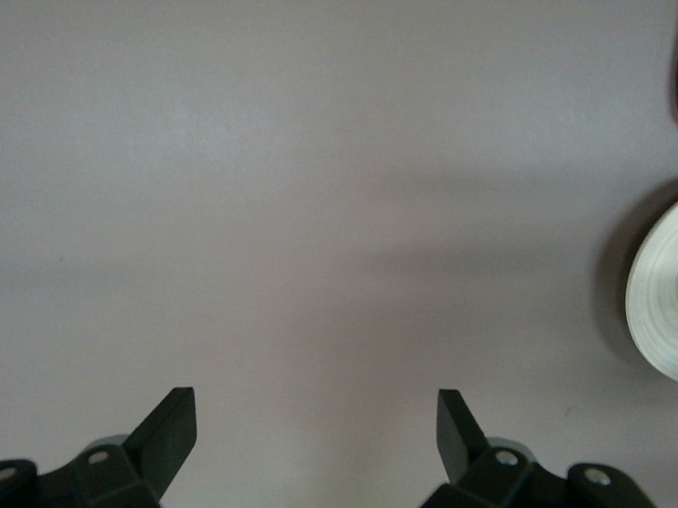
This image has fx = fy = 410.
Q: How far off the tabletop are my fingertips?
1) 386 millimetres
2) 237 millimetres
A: 1
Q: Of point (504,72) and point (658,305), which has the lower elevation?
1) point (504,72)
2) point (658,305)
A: 1
